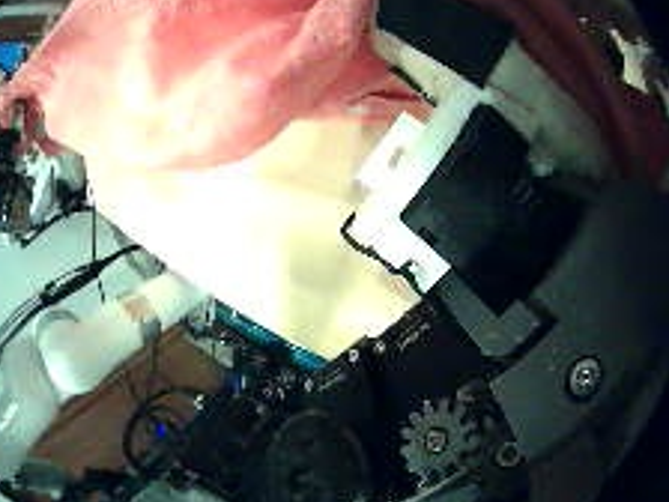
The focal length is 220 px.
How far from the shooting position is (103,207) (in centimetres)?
36.5

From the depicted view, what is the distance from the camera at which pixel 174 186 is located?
0.271m

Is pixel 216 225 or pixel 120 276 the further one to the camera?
pixel 120 276

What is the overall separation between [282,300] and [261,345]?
0.188m

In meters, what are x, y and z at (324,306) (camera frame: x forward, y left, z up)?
(0.281, 0.012, -0.069)

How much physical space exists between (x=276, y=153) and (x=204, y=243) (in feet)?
0.596

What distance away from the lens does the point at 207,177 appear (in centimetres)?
24.9

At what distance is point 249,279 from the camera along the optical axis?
299 millimetres

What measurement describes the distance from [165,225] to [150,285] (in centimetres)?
11.5

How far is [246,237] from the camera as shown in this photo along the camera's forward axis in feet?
0.891

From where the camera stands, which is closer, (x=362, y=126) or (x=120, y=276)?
(x=362, y=126)

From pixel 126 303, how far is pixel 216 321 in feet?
0.655

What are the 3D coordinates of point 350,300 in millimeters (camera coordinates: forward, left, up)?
(267, -20, -58)

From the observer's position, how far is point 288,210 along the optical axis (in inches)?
9.49

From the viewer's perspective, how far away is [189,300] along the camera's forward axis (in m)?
0.363

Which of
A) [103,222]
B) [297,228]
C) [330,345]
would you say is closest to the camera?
[297,228]

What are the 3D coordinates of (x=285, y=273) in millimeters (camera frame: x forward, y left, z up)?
(277, 60, -29)

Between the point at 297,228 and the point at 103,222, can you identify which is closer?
the point at 297,228

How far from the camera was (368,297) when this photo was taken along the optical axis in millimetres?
259

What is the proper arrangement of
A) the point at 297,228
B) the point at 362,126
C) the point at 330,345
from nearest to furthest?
the point at 362,126, the point at 297,228, the point at 330,345

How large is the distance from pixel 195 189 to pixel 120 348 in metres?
0.271

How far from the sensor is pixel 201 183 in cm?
25.6

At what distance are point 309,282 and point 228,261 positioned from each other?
0.405 ft
